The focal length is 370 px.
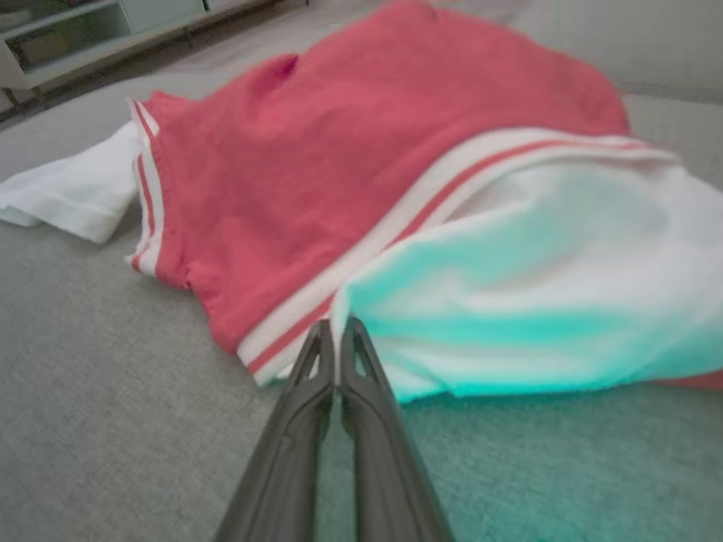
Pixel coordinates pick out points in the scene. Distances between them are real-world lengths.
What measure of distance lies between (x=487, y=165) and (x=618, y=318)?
51 mm

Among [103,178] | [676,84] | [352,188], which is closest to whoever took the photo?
[352,188]

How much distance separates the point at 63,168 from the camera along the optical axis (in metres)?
0.218

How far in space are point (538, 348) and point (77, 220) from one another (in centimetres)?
21.2

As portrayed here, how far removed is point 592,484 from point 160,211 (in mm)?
177

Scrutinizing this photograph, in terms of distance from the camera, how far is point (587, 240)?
104 millimetres

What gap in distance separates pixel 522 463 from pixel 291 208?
0.103 m

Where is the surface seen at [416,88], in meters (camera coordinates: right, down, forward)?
(0.019, -0.063, 0.135)

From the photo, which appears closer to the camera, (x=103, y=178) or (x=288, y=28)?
(x=103, y=178)

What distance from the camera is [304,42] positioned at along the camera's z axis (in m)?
1.940

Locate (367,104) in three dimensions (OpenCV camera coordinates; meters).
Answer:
(0.002, -0.058, 0.134)

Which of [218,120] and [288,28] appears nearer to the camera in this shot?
[218,120]

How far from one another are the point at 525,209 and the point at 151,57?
2584 millimetres

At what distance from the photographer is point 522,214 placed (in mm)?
100

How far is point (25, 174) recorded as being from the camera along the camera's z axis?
0.731 feet

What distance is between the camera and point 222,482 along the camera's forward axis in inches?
3.75

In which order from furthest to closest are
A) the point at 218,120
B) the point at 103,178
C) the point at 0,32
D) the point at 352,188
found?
the point at 0,32 → the point at 103,178 → the point at 218,120 → the point at 352,188

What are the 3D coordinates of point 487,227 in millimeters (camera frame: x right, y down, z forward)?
(33, -11, 100)

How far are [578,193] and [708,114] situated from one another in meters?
0.199

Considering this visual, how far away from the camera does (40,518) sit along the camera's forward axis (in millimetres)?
94

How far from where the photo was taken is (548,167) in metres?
0.104

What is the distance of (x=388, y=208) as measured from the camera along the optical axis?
0.397 ft

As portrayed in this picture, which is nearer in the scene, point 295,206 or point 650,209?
point 650,209
